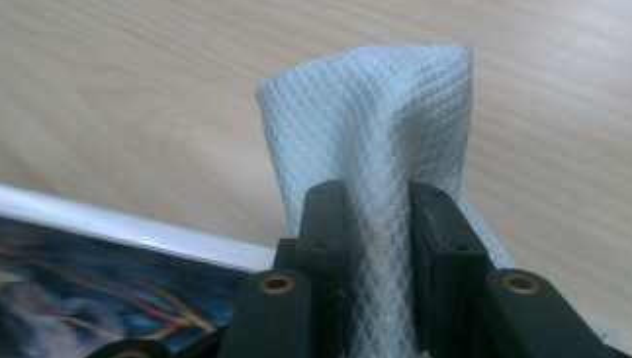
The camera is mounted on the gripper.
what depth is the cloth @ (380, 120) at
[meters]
0.10

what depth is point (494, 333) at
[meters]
0.06

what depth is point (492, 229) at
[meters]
0.18

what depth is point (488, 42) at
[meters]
0.23

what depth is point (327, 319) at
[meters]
0.08

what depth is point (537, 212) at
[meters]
0.18

